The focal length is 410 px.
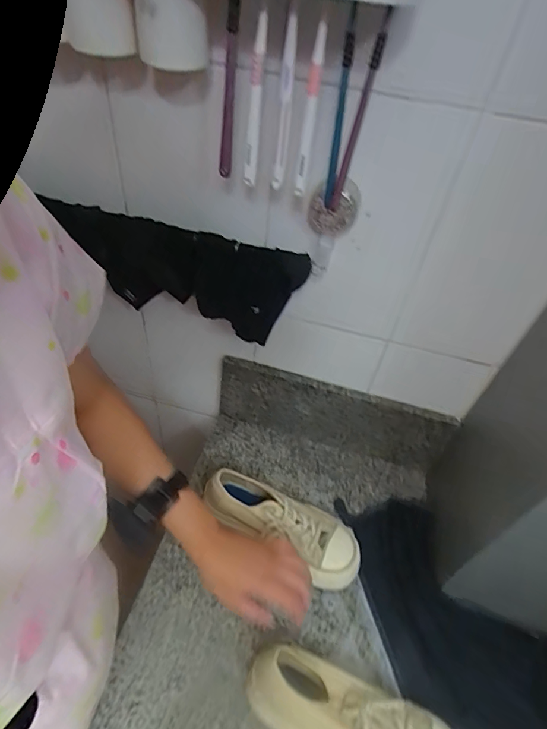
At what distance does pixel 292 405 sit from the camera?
0.729 m

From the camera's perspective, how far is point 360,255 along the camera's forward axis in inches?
22.80

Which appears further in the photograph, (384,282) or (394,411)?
(394,411)

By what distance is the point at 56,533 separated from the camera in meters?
0.294

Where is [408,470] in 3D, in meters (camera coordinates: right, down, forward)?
(0.250, 0.196, 0.759)

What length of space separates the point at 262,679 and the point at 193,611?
13.4 cm

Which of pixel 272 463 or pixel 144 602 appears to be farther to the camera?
pixel 272 463

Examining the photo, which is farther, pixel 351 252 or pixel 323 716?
pixel 351 252

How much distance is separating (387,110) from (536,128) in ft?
0.489

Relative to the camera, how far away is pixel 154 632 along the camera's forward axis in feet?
1.758

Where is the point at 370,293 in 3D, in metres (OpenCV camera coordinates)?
(0.152, -0.111, 0.648)

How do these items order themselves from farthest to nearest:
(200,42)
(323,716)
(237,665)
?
(237,665)
(323,716)
(200,42)

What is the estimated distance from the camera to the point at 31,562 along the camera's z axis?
27.4 centimetres

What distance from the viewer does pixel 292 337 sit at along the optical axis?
0.663 meters

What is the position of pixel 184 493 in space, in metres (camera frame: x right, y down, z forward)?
(-0.102, 0.148, 0.471)

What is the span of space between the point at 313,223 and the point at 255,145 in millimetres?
122

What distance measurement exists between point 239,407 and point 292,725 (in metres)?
0.453

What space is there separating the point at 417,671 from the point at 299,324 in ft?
1.680

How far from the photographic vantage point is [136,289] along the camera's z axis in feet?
1.910

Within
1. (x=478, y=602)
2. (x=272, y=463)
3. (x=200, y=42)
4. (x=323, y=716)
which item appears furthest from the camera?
(x=272, y=463)

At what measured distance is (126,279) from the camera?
0.574 metres

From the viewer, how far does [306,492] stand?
70.3 centimetres

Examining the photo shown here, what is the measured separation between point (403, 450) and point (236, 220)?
0.480 m
